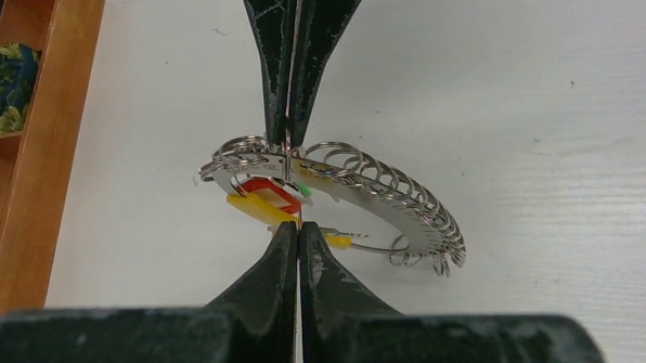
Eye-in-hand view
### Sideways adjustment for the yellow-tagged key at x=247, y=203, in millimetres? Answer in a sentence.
Measured left/right from the fingertips, the yellow-tagged key at x=247, y=203 sits 20 mm to the left.

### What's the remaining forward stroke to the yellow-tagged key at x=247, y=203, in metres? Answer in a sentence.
The remaining forward travel before the fingers are even with the yellow-tagged key at x=247, y=203 is 0.018 m.

